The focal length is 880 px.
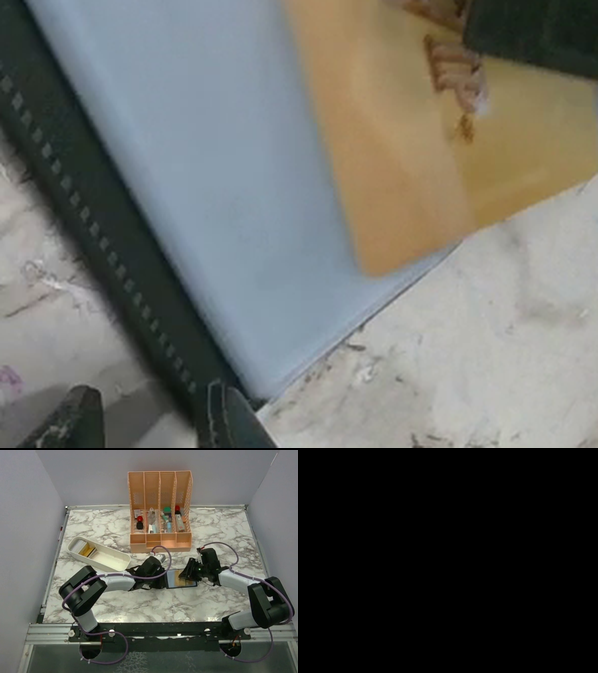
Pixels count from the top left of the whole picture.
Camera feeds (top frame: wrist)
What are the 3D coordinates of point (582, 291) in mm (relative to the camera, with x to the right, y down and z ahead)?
(67, 17, 217)

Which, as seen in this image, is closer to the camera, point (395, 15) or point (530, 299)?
point (395, 15)

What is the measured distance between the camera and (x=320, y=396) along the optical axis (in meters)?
0.176

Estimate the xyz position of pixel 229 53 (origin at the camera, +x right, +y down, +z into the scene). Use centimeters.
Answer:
(-1.2, -2.7, 14.4)

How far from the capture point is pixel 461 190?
0.168 metres

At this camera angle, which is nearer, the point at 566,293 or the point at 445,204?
the point at 445,204

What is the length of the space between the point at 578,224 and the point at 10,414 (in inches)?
5.39

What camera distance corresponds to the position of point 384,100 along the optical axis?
15.8 centimetres

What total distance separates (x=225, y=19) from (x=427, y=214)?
0.053 meters

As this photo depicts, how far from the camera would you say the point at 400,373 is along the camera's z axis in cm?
18.8

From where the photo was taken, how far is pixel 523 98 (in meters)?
0.168

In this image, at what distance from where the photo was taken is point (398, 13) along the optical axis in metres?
0.154

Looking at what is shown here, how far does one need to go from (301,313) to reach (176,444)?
3.4 cm

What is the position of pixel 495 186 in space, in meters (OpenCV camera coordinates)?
(0.036, -0.007, 0.171)

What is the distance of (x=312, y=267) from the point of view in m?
0.159

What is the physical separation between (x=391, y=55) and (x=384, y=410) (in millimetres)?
76

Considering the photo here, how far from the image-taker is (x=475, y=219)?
6.73 inches

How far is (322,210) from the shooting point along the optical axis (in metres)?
0.159

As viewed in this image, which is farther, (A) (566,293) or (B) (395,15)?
(A) (566,293)

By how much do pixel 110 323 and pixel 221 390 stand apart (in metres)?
0.024

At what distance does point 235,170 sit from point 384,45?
3.4 cm
